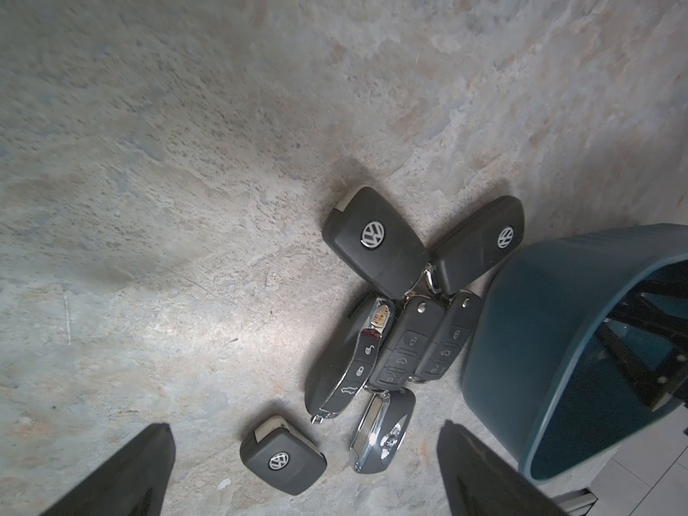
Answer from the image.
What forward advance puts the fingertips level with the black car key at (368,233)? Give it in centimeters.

6.5

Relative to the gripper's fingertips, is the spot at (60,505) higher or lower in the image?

lower

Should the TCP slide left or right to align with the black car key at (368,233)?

right

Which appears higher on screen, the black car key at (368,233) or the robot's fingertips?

the black car key at (368,233)

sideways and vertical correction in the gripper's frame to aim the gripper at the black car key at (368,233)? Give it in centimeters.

right by 2.8 / up by 4.2

